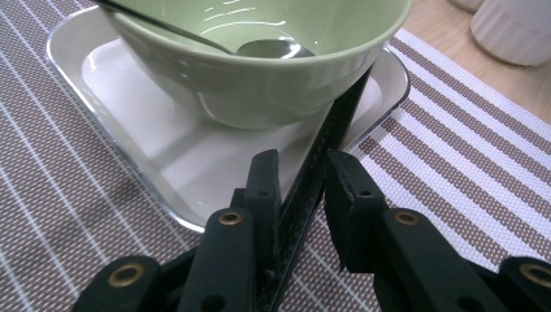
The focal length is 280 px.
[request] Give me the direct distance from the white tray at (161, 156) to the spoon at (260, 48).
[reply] ~7.3 cm
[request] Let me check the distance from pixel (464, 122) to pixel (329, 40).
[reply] ~9.8 cm
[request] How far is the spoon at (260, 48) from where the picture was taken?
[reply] ~14.6 cm
